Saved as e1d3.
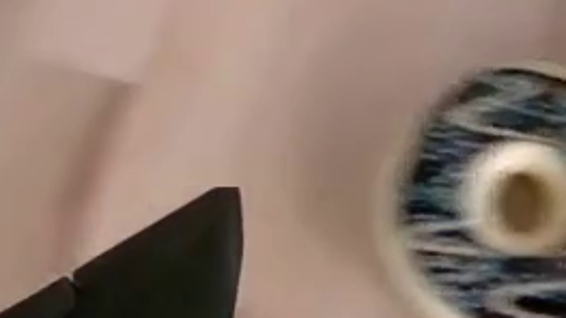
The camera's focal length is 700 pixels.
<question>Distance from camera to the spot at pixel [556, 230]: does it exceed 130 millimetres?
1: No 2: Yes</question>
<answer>2</answer>
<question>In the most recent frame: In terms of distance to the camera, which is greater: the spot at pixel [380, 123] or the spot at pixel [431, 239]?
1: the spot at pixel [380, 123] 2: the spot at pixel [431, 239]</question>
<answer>1</answer>
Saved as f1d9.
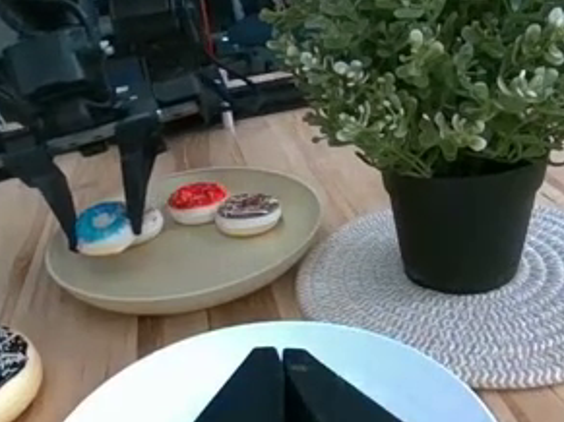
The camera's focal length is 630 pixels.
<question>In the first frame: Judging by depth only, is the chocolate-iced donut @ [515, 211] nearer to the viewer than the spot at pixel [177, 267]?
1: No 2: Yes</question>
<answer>1</answer>
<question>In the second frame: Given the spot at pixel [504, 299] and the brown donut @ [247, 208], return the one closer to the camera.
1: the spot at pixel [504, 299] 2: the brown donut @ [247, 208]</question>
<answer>1</answer>
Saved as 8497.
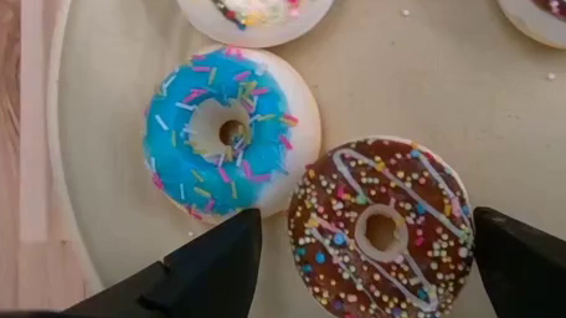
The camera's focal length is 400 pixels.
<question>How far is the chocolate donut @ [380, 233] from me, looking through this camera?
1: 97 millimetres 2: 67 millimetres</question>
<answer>1</answer>
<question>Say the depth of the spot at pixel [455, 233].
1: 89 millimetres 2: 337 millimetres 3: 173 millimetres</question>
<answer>1</answer>
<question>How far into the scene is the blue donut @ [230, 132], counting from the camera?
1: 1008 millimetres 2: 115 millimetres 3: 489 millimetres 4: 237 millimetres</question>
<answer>2</answer>
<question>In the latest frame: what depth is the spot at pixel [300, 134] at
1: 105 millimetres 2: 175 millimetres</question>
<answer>1</answer>
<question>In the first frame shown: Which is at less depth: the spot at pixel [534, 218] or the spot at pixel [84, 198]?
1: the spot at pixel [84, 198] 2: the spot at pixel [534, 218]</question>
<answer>2</answer>
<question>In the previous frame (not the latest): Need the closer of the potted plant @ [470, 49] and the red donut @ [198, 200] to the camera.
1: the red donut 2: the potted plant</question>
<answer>2</answer>
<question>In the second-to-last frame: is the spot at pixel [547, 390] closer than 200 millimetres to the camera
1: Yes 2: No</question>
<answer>2</answer>
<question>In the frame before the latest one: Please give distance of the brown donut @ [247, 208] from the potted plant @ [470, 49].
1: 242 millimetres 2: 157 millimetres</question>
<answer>1</answer>
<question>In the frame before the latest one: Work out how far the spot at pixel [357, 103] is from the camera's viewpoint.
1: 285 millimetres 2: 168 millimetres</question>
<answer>1</answer>
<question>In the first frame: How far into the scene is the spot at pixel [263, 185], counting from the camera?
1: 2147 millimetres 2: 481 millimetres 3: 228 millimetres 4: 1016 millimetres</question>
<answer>3</answer>
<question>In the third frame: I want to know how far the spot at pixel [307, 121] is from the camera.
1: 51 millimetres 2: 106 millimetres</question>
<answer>2</answer>
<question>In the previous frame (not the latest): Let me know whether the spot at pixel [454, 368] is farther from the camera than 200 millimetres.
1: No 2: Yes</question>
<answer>2</answer>
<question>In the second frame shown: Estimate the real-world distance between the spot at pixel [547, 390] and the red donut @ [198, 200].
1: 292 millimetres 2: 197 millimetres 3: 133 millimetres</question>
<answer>1</answer>
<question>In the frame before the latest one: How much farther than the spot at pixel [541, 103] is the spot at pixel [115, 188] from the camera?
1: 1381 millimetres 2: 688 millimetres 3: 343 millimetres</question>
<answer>3</answer>
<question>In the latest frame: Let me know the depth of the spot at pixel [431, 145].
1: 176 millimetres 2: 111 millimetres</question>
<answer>2</answer>
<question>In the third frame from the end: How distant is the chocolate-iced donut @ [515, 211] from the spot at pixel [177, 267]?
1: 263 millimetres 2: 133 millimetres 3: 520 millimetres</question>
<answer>2</answer>
